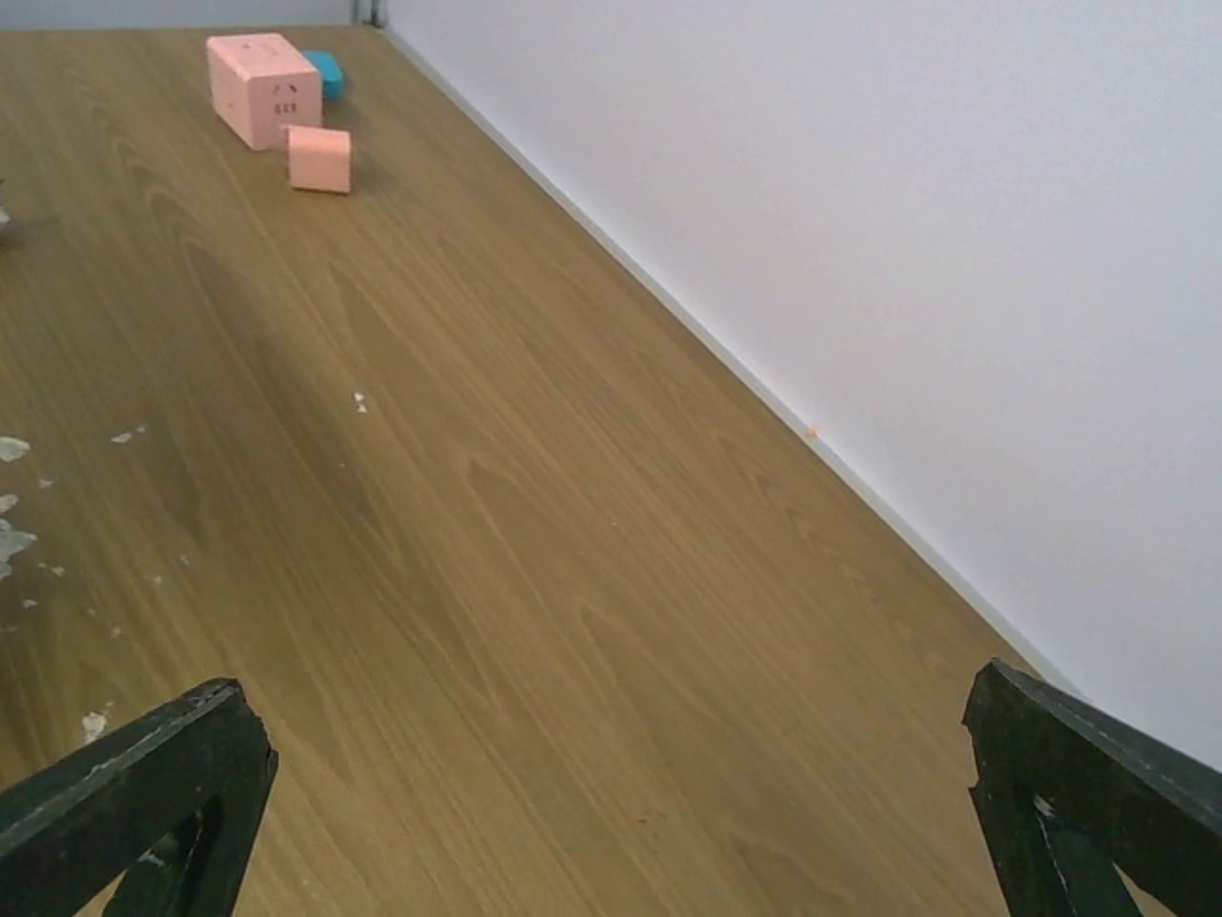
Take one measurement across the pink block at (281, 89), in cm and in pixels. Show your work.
Real span ~ 8.3 cm
Endpoints: (212, 95), (321, 86)
Span in the image = sqrt((321 - 212)**2 + (95 - 86)**2) = 109 px
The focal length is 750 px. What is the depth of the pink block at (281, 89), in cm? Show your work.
Depth = focal length * real span / span in the image = 750 * 8.3 / 109 = 57.1 cm
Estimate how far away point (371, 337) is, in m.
0.486
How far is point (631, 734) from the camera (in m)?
0.367
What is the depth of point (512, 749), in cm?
34.6
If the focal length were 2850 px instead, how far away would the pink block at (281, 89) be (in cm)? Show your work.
Depth = focal length * real span / span in the image = 2850 * 8.3 / 109 = 217.0 cm
